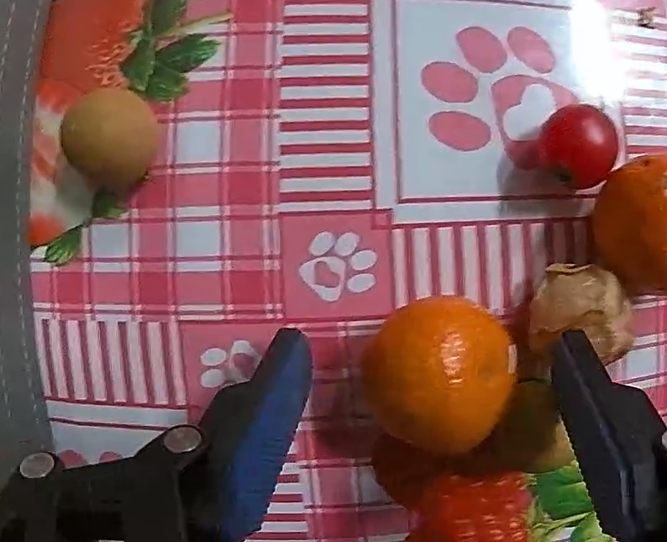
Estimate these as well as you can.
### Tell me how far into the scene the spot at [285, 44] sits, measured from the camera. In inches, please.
Around 5.4 in.

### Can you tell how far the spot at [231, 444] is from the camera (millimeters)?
Around 83 mm.

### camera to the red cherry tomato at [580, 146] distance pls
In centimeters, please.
Around 11.9 cm.

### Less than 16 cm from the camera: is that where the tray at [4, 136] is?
Yes.

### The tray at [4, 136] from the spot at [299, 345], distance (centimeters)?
Around 9.9 cm.

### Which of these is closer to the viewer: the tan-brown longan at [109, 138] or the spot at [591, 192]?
The tan-brown longan at [109, 138].

